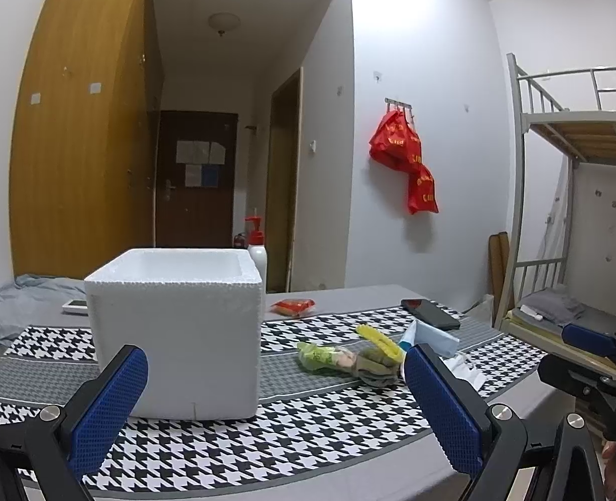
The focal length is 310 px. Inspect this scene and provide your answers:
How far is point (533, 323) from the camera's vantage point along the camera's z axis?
4.129 feet

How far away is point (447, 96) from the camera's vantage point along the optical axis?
1810mm

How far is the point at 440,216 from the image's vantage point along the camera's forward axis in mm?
1930

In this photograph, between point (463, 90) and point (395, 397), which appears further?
point (463, 90)

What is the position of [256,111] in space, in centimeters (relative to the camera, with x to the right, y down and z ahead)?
(-61.3, -174.4, 355.7)

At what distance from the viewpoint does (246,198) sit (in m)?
4.055

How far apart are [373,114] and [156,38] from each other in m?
2.229

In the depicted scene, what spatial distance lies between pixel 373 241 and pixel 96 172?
5.020 feet

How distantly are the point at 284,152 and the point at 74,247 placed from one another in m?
2.192

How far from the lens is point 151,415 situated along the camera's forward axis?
0.894 ft

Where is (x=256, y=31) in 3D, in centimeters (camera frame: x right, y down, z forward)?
(-42.8, -209.6, 238.7)

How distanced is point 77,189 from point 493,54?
326.6cm

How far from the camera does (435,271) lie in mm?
1996

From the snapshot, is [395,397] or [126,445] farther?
[395,397]

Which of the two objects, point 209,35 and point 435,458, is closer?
point 435,458

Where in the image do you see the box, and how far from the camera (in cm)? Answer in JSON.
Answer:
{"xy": [178, 333], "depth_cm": 26.6}

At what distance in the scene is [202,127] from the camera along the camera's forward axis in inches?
144.62

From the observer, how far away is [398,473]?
23.3 centimetres
